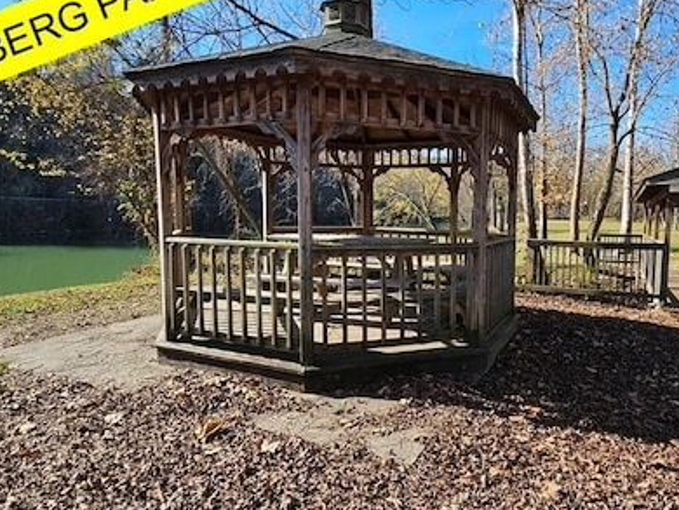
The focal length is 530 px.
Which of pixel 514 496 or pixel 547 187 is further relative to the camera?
pixel 547 187

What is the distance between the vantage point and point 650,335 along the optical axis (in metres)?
6.77

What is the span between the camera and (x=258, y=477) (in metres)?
3.44

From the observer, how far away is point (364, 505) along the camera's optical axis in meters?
3.06

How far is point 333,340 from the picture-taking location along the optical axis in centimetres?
562

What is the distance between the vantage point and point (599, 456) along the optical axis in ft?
11.6

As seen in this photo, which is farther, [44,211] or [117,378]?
[44,211]

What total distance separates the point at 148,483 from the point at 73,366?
9.42ft

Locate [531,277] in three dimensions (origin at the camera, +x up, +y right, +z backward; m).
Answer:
(-0.47, 4.03, -10.68)

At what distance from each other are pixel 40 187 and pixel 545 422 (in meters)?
55.5

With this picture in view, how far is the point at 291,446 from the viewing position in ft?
12.6

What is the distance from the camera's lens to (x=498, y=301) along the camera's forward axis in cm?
619

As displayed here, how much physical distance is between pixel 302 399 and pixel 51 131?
14.6 metres

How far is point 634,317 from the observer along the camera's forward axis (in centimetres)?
792

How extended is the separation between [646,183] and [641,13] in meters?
4.39

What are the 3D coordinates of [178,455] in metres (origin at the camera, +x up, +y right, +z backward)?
(-1.36, -1.07, -3.80)

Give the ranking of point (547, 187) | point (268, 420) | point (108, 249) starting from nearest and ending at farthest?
1. point (268, 420)
2. point (547, 187)
3. point (108, 249)

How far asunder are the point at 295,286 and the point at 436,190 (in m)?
19.1

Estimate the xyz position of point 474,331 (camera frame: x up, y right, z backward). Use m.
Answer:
(-0.78, 1.39, -5.29)

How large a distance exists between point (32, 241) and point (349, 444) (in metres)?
50.9

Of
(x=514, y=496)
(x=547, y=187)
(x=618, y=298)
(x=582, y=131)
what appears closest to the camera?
(x=514, y=496)

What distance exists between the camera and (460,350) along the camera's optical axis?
204 inches

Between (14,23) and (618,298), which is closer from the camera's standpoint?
(14,23)
